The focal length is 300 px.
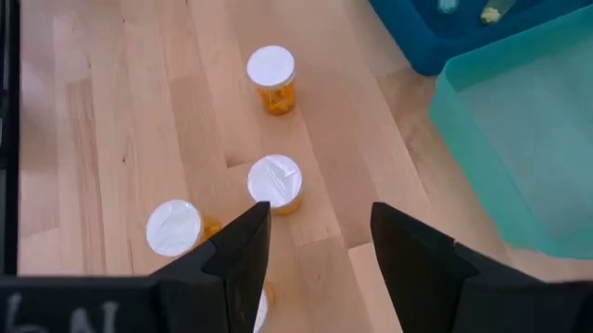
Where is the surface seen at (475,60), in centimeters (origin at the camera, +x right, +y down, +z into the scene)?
(17.2, -10.2, 28.7)

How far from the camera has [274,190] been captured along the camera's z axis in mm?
246

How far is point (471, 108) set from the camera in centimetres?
32.5

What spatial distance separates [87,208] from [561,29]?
0.535 metres

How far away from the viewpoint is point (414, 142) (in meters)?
0.320

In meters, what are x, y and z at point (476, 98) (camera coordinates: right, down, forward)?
(0.197, -0.075, 0.328)

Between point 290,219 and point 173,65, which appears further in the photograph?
point 173,65

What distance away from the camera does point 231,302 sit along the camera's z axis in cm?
6.1

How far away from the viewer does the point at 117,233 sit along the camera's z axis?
0.311 metres

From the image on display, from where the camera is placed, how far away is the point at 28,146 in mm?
353

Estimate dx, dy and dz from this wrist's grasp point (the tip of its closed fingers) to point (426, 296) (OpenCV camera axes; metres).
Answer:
(0.021, 0.013, -0.037)

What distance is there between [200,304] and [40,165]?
1.341ft

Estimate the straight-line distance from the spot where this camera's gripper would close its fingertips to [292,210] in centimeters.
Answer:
19.1

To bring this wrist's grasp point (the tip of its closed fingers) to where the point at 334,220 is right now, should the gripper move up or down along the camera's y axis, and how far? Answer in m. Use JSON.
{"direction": "down", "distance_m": 0.035}

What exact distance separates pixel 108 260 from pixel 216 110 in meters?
0.193

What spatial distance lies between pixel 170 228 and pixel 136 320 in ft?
0.729

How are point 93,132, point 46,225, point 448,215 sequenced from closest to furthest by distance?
point 448,215, point 46,225, point 93,132

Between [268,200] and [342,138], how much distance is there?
12.4cm

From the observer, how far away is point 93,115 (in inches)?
14.11

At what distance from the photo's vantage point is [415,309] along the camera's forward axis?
0.252 ft

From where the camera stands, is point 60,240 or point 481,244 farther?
point 60,240

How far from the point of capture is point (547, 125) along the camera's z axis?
0.314 meters

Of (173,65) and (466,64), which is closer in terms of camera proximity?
(466,64)

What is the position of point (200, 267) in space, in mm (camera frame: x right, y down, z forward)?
(-20, 21, 61)

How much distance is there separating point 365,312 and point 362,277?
29mm

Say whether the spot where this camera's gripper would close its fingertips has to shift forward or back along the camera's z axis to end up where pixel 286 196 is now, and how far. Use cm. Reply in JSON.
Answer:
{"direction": "forward", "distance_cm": 13.5}

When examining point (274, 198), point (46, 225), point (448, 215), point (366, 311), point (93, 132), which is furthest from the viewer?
point (93, 132)
